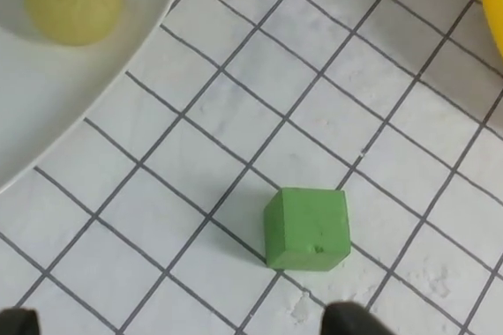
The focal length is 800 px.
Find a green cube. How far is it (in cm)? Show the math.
Pixel: (304, 212)
Edges: (264, 229), (349, 229)
Size in the image = 349 − 264 = 85 px
Physical size ≈ 4.3 cm
Distance from the camera = focal length × physical size ÷ size in the image = 800 × 4.3 ÷ 85 = 40.5 cm
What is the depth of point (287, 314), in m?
0.42
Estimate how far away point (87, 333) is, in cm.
39.8
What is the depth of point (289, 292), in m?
0.42
